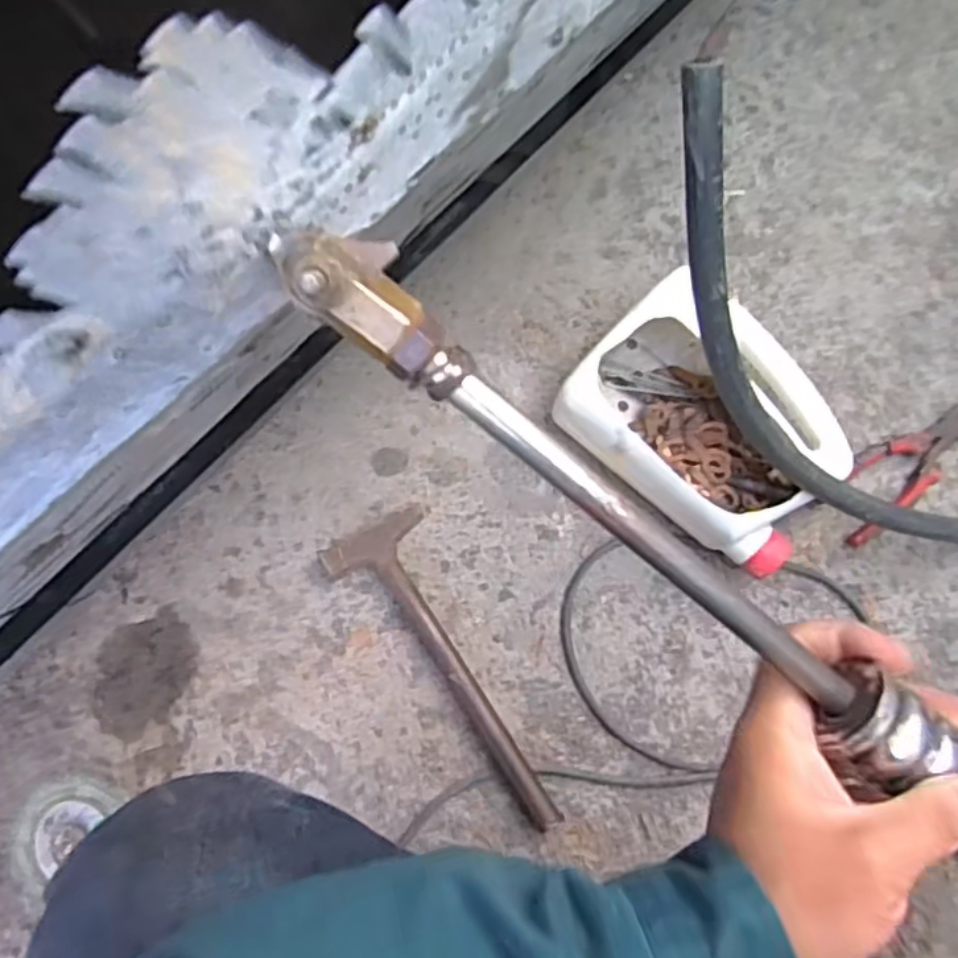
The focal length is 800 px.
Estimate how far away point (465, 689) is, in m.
0.67
